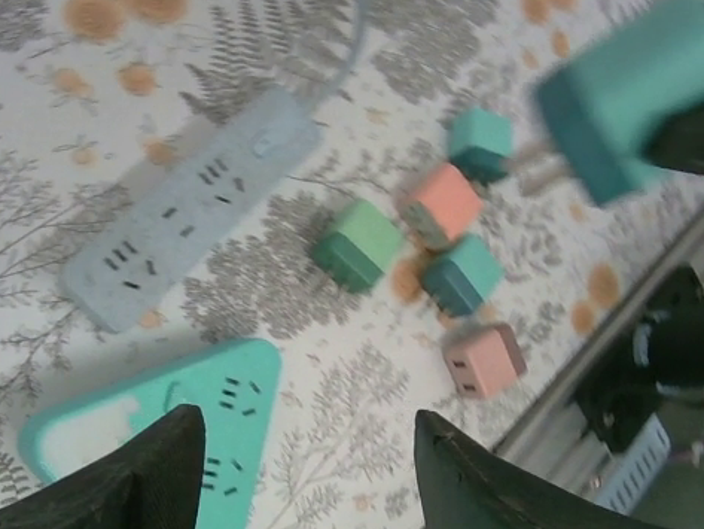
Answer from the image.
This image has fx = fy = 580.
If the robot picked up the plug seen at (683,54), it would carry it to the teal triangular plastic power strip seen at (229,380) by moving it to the left in the frame.
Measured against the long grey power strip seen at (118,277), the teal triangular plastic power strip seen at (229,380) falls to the right in the image.
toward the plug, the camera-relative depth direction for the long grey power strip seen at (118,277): closer
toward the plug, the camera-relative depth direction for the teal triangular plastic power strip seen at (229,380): closer
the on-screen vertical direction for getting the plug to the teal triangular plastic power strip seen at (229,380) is down
